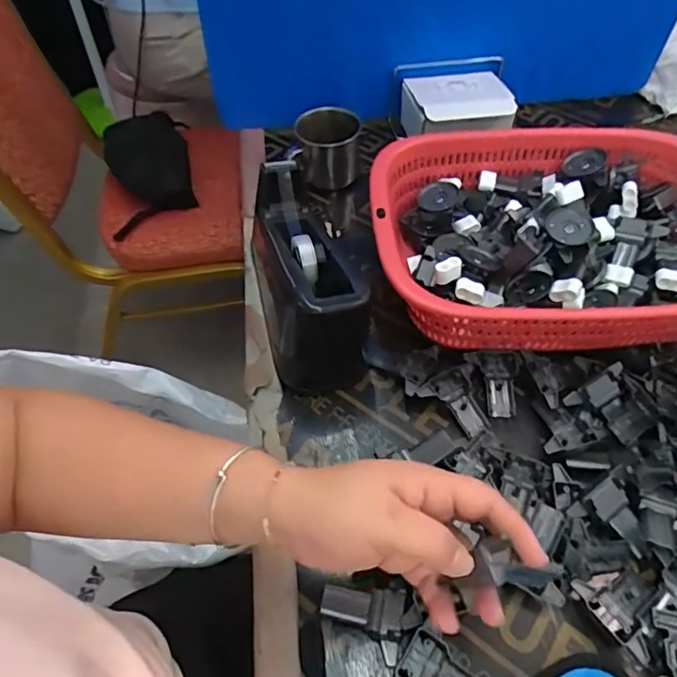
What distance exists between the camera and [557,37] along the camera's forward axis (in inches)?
26.77

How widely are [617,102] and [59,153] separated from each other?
0.952 metres

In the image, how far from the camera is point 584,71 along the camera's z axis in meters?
0.765

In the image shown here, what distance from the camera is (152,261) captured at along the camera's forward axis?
1.042 metres

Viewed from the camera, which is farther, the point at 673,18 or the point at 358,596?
the point at 673,18

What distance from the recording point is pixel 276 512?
0.293 meters

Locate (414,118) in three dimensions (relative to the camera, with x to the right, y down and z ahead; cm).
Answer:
(10.0, -29.0, 72.6)

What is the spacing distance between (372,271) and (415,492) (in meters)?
0.316

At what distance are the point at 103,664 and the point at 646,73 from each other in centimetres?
91.5

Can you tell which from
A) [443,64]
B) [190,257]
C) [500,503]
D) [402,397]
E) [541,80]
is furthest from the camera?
[190,257]

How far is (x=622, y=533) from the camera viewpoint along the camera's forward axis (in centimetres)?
40.7

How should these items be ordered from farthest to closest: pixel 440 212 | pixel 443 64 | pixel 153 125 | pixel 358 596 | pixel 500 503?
pixel 153 125
pixel 443 64
pixel 440 212
pixel 358 596
pixel 500 503

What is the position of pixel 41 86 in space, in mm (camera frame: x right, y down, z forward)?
(-571, -485, 1063)

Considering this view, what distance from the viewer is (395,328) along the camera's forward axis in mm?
524

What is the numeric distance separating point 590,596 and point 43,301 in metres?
1.733

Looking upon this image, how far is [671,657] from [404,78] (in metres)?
0.649

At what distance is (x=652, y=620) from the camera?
368 millimetres

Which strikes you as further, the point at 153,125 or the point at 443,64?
the point at 153,125

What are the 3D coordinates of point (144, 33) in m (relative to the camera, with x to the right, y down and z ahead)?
(-0.424, -0.668, 1.208)

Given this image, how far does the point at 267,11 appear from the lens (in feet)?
1.776

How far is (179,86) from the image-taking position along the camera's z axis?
1.272 m

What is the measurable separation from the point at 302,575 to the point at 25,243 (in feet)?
5.335

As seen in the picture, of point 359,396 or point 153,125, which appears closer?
point 359,396
